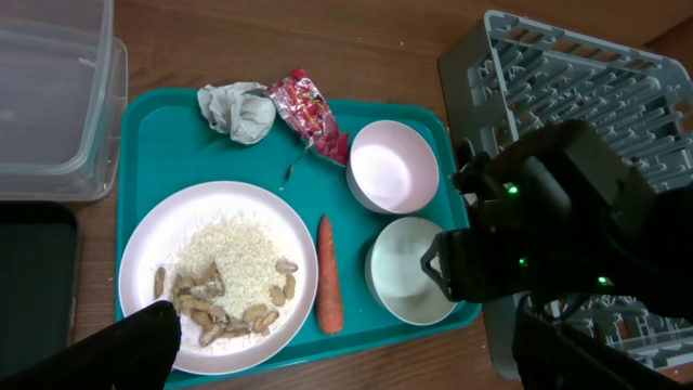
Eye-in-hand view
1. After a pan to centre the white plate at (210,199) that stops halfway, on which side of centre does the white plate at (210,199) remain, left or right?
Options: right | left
left
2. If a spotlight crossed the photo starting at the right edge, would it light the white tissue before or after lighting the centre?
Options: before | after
after
